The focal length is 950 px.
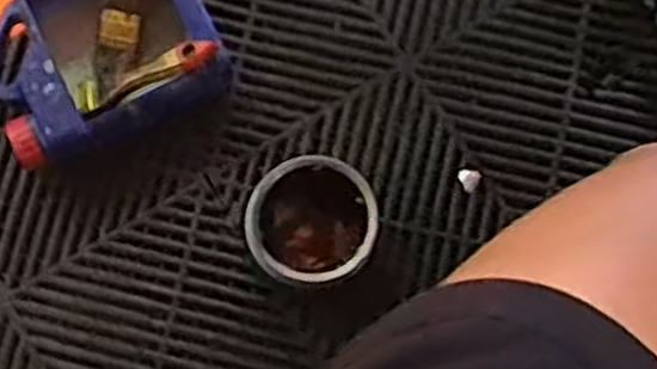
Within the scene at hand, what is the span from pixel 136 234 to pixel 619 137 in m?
0.422

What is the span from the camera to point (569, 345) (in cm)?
22.8

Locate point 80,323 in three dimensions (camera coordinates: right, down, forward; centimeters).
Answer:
(-21.1, 11.8, 78.7)

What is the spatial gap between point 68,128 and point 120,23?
10.6cm

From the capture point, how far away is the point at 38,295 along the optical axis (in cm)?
78.7

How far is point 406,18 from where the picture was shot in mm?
866

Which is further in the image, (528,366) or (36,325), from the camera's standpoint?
(36,325)

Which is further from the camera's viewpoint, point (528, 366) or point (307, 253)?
point (307, 253)

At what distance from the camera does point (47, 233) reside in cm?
79.7

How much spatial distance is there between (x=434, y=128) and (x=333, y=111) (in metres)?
0.089

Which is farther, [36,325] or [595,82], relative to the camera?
[595,82]

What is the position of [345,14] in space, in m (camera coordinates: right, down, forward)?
(0.014, -0.152, 0.864)

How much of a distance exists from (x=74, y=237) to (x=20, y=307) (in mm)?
75

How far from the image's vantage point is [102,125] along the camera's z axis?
78.4cm

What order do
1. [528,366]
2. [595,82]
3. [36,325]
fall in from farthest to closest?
[595,82] > [36,325] > [528,366]

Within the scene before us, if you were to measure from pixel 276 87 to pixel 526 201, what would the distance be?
0.235 meters

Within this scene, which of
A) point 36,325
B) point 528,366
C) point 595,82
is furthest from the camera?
point 595,82

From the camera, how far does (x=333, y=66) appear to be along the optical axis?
33.53 inches

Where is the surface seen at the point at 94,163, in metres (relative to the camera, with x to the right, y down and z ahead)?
(-0.200, -0.019, 0.797)

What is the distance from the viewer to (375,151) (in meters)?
0.833

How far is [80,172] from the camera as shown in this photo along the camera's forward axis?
0.796 metres

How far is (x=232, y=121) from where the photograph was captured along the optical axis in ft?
2.724

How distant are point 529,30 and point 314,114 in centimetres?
21.1
